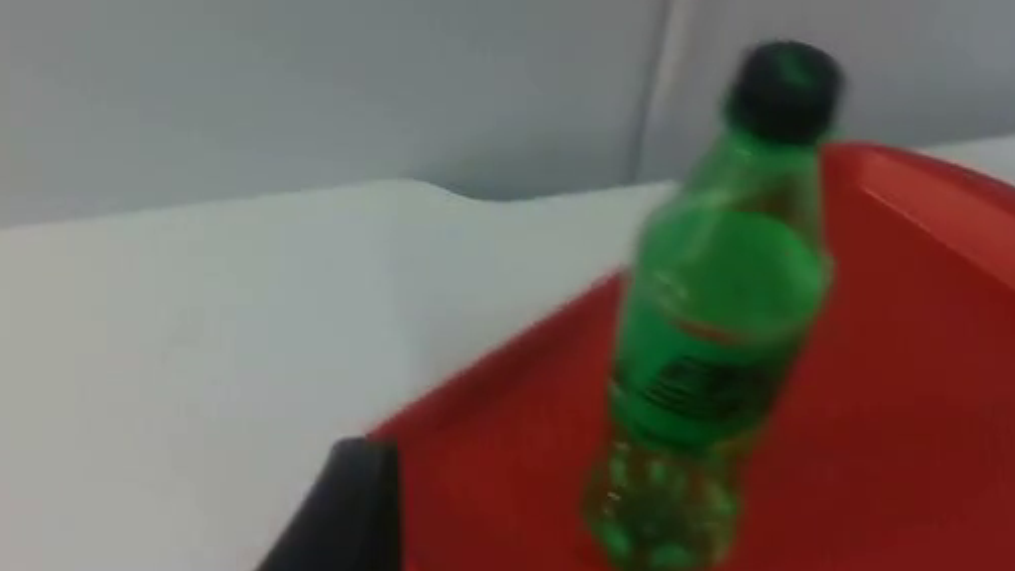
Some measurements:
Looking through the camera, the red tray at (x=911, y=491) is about 52 cm away.
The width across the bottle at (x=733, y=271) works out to 6 cm.
